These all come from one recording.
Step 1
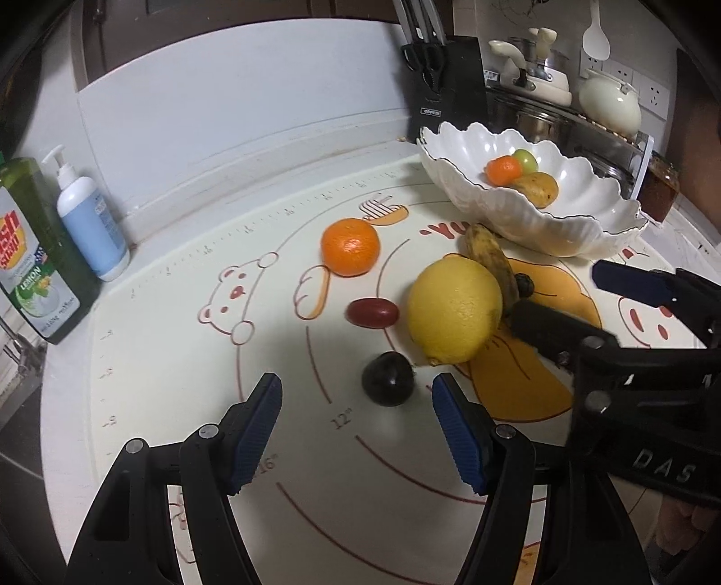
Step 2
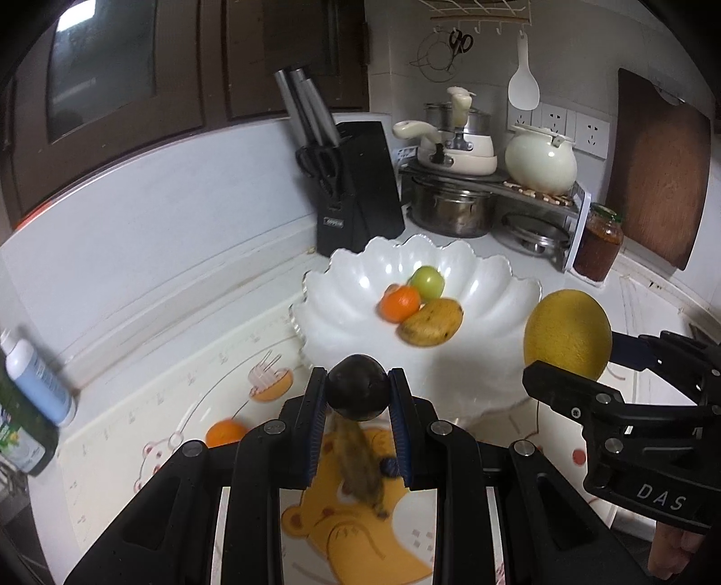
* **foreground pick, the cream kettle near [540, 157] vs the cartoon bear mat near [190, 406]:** The cartoon bear mat.
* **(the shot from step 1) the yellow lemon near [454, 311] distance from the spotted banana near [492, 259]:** 8.2 cm.
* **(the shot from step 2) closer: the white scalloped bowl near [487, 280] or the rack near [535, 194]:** The white scalloped bowl.
